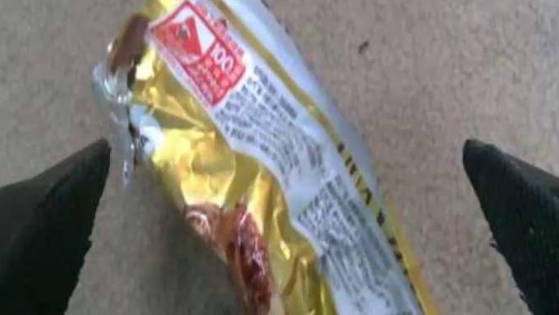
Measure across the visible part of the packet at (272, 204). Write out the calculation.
Real size ≈ 6.8 cm
Edge pixels: (214, 249), (360, 139)
Size in pixels = √((360 − 214)² + (249 − 139)²) = 183 px
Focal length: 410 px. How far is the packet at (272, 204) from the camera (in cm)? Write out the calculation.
Distance = focal length × real size ÷ size in pixels = 410 × 6.8 ÷ 183 = 15.2 cm
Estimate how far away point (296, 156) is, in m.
0.15
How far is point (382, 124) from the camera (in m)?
0.19
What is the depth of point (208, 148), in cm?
14.8
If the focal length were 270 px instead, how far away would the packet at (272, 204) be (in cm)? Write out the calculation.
Distance = focal length × real size ÷ size in pixels = 270 × 6.8 ÷ 183 = 10.0 cm
